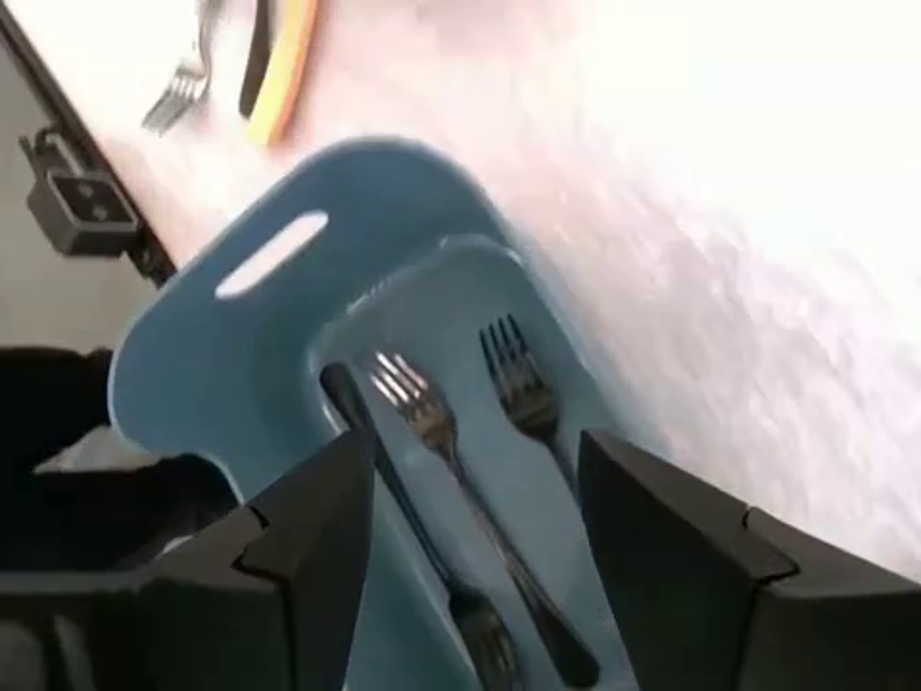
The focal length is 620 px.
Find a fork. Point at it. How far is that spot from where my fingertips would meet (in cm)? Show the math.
Where the fingertips would meet: pixel (475, 457), depth ≈ 10.9 cm
Fork: pixel (524, 392), depth ≈ 30.2 cm
Forward = object depth - fingertip depth = 30.2 - 10.9 = 19.3 cm
Right of the fingertips ≈ 4.3 cm
Down from the fingertips ≈ 0.1 cm
Straight-line distance = sqrt(forward^2 + right^2 + down^2) = sqrt(19.3^2 + 4.3^2 + 0.1^2) = 19.8 cm
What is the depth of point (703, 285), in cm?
27.8
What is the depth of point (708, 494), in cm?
7.7
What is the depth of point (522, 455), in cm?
31.4
